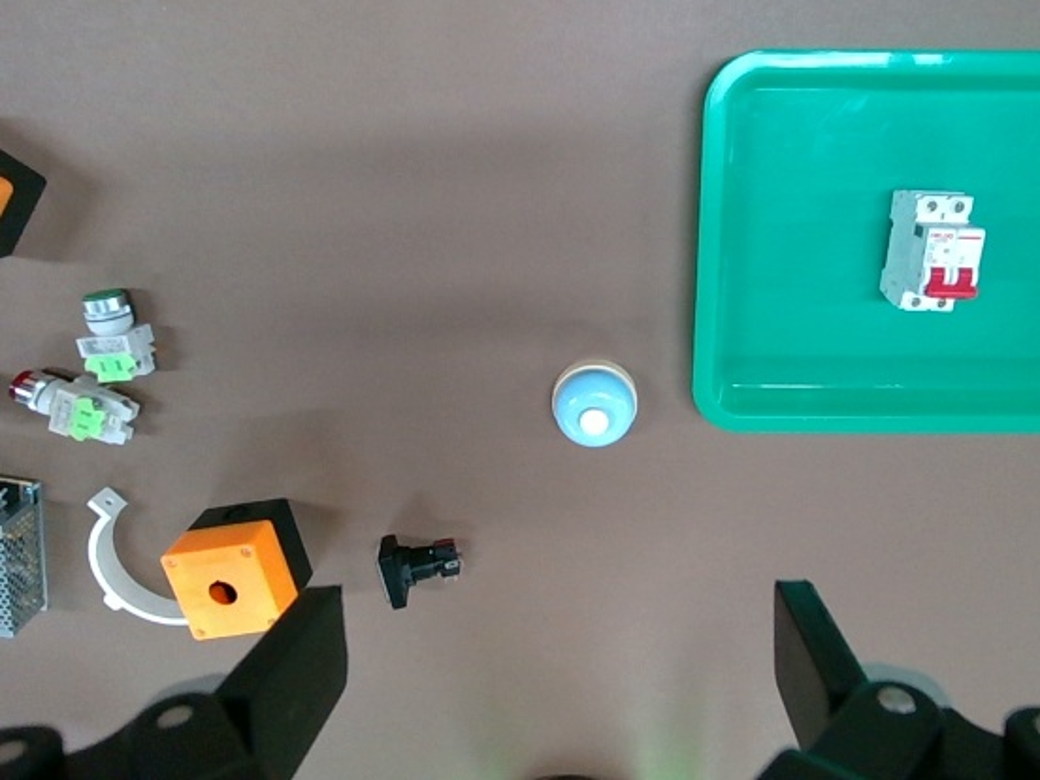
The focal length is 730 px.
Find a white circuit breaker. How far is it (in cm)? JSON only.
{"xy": [935, 243], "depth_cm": 45.2}
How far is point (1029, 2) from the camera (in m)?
0.464
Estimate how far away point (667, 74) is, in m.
0.479
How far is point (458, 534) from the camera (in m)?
0.599
